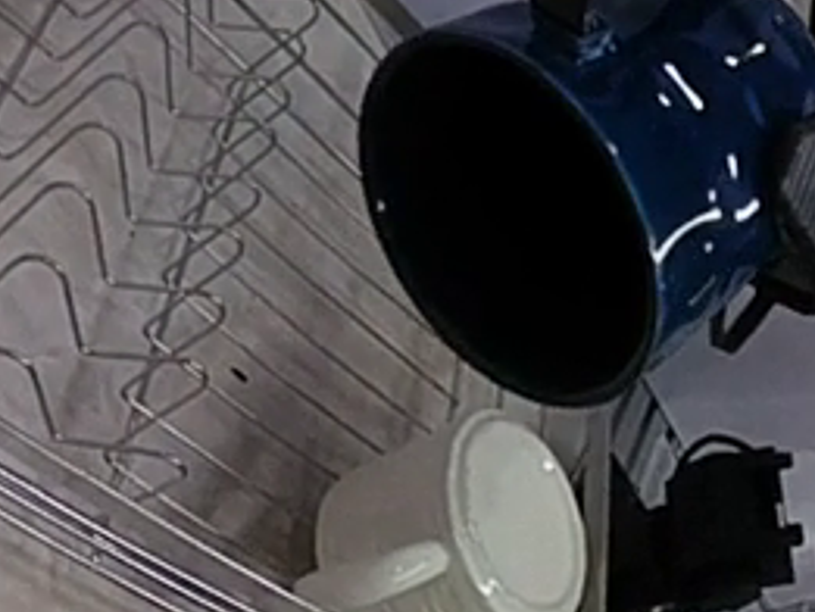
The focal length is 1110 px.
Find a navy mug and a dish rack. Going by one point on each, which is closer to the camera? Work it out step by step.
Navy mug: pixel (679, 85), depth ≈ 21.7 cm
Dish rack: pixel (35, 220), depth ≈ 42.9 cm
Depths: 21.7 < 42.9
Closer: navy mug
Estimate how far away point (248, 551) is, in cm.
47.3
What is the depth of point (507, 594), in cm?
44.0
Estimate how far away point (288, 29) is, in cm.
62.5
